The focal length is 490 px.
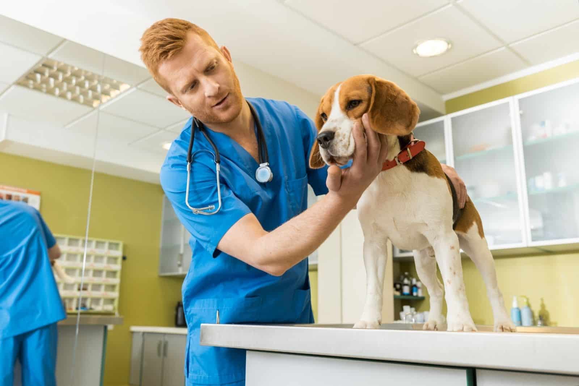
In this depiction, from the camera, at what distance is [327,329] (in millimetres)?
774

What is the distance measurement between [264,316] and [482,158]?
2.82 metres

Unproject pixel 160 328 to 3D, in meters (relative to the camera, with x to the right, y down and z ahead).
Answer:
(-0.69, 0.73, 2.63)

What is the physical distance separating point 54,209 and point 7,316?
1.85 feet

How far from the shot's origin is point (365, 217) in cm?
102

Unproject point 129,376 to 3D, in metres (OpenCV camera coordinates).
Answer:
(-0.75, 0.86, 2.31)

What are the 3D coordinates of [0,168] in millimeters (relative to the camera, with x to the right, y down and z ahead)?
(-1134, -96, 1935)

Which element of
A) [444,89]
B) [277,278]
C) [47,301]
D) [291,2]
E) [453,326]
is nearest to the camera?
[453,326]

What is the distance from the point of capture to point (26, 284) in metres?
1.77

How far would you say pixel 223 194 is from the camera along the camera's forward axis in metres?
1.14

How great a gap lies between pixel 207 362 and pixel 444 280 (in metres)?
0.56

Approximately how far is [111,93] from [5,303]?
4.63 ft

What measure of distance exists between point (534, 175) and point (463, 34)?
1.05m

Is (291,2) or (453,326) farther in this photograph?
(291,2)

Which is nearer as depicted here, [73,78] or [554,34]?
[73,78]

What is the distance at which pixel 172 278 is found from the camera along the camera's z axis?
103 inches

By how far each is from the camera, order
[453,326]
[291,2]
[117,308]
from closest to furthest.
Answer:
[453,326] < [117,308] < [291,2]

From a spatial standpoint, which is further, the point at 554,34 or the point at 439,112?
the point at 439,112

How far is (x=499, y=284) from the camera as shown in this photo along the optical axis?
365 cm

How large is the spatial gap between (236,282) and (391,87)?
1.92 ft

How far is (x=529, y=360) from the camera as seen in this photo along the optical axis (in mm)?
572

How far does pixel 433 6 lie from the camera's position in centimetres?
278

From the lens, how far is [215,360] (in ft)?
3.64
